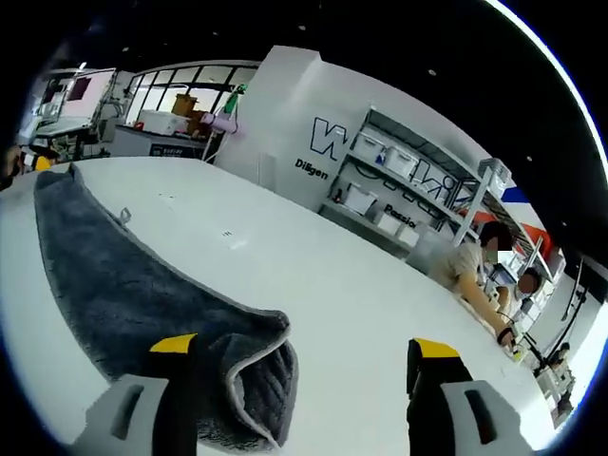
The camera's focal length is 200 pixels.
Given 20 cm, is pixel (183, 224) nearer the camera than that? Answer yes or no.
No
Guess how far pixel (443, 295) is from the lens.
Approximately 71.1 cm
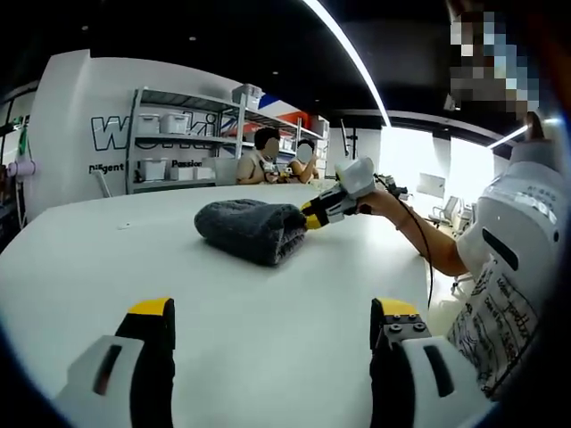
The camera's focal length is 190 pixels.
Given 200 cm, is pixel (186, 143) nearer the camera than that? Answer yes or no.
No
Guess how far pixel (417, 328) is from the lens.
Approximately 6.4 cm
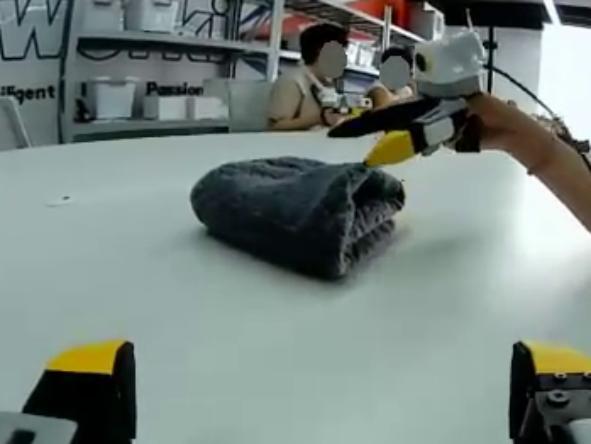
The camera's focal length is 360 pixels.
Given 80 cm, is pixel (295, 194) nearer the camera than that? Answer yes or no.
Yes
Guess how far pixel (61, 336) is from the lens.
Approximately 19.3 cm
